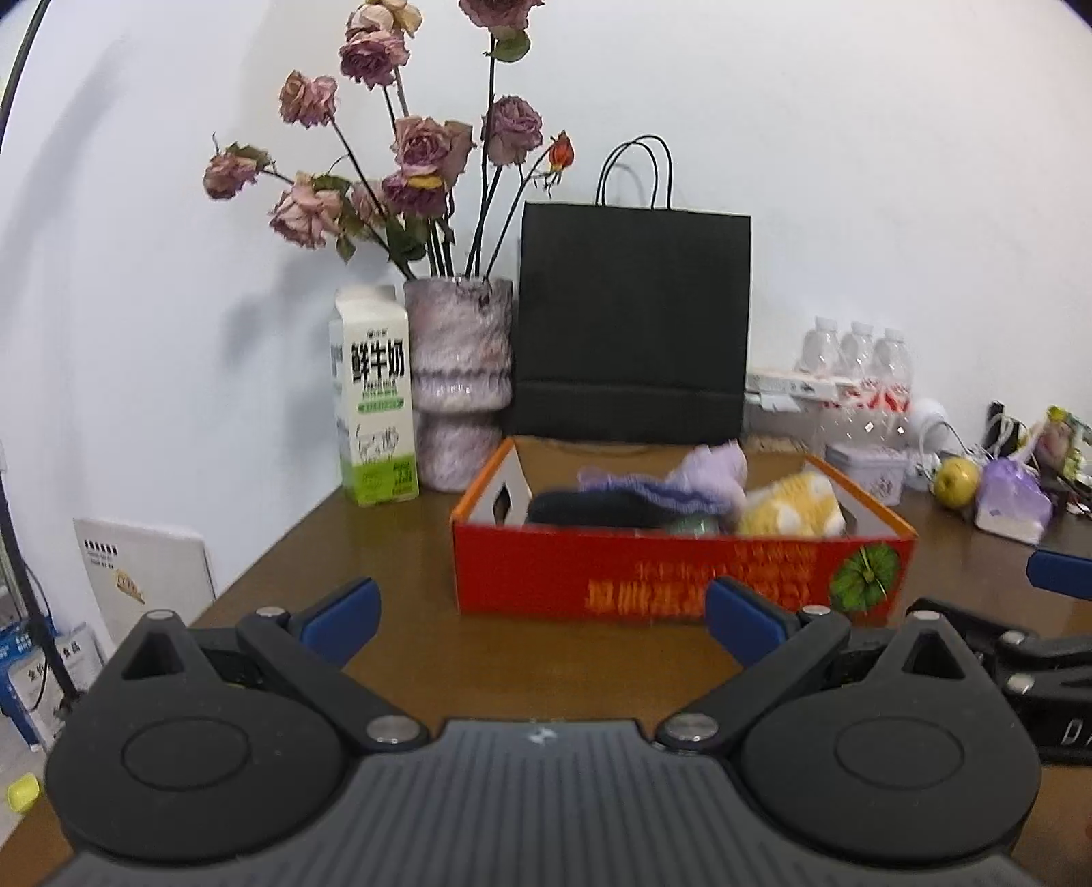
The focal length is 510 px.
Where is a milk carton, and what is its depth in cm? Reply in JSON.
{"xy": [375, 396], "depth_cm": 50.2}
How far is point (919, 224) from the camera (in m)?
0.555
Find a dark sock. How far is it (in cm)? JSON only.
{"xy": [594, 509], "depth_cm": 30.7}
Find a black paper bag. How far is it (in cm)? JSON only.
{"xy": [634, 320], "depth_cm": 51.9}
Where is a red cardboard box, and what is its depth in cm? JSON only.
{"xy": [682, 570], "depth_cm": 30.5}
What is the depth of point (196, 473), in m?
0.704
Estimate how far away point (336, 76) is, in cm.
53.3
